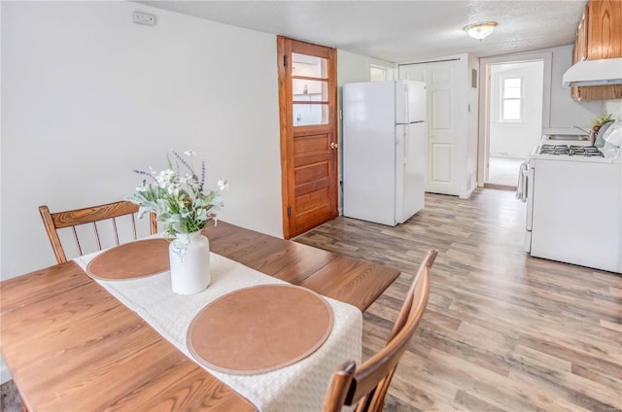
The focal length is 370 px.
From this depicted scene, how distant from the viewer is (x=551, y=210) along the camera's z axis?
3129 millimetres

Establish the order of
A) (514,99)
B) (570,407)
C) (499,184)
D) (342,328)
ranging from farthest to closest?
(514,99) > (499,184) > (570,407) > (342,328)

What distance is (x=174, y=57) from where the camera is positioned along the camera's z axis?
2627 mm

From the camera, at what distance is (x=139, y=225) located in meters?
2.54

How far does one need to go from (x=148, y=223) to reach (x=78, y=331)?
63.9 inches

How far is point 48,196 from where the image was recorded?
2.09 m

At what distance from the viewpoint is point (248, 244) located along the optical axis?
1728mm

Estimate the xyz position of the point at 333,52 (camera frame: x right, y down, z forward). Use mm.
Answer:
(262, -1756, 4215)

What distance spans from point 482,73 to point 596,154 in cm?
309

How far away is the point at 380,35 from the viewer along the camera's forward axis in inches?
144

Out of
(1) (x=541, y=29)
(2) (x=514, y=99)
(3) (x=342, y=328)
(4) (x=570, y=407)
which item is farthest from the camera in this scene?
(2) (x=514, y=99)

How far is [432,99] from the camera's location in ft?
18.1

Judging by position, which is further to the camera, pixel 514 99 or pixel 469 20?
pixel 514 99

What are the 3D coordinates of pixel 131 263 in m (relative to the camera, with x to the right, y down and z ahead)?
(-0.73, 0.24, 1.50)

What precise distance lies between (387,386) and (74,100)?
7.48 feet

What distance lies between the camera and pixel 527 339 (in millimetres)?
2152

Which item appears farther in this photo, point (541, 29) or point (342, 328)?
point (541, 29)

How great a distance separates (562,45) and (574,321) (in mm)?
3944

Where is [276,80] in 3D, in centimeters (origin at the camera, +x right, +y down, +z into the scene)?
(-33, -121, 353)

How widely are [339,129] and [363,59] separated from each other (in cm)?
107

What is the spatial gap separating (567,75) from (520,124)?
6.75 m

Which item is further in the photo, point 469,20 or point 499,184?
point 499,184

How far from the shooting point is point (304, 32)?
337 cm
